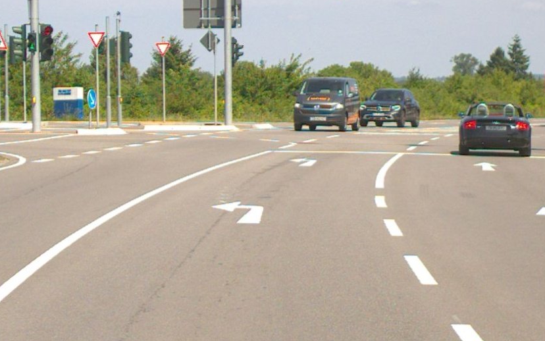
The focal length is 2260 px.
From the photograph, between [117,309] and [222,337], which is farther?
[117,309]

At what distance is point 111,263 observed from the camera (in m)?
19.3

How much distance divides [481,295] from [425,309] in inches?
51.4

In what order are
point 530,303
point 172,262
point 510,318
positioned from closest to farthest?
point 510,318, point 530,303, point 172,262

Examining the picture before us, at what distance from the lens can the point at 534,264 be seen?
19836 mm

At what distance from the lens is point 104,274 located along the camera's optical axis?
1836 cm

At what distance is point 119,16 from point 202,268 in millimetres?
52465

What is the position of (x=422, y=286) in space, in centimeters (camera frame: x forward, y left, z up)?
(1748, -116, -89)

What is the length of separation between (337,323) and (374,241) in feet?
26.1

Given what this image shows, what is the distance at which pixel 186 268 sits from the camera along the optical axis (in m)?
19.1

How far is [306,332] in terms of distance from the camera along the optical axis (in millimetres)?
14174

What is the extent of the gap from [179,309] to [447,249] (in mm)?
6604

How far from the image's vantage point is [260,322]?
14.8 metres

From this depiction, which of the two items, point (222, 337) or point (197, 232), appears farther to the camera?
point (197, 232)

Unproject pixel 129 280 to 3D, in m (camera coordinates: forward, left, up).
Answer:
(17.84, 1.13, -0.86)

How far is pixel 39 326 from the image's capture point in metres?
14.3

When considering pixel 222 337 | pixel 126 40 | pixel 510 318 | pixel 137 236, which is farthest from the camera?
pixel 126 40

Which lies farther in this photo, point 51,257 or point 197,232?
point 197,232

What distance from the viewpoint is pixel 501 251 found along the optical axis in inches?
848

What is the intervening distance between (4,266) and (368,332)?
5555 mm

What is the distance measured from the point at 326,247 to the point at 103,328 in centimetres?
747

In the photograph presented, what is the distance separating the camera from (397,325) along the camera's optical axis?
14.7 m

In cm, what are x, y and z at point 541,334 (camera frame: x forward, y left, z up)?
(1414, -168, -102)
